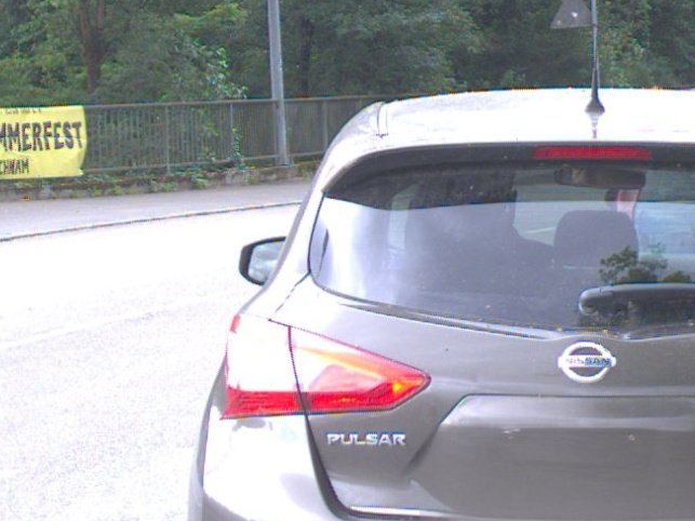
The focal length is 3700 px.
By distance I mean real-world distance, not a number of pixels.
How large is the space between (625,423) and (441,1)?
5787cm

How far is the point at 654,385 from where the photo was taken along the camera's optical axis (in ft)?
25.0

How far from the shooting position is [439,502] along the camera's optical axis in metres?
7.64

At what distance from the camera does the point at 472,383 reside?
7.68 meters

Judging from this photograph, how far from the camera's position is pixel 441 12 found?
64.9 meters

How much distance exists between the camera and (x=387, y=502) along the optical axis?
767cm

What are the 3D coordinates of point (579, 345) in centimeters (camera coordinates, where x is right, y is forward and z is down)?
(48, 768, 17)

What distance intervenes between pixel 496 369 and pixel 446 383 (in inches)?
4.4

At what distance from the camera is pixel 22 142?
4782cm

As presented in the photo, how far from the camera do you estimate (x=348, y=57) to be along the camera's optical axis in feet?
203

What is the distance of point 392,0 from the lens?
61650 millimetres

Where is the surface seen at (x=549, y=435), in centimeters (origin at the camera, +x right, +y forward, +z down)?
(42, 764, 36)

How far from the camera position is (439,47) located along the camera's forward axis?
6294 centimetres

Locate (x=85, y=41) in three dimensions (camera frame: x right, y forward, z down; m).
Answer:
(-3.82, 54.04, -3.17)

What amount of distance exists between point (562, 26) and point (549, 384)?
66.4m
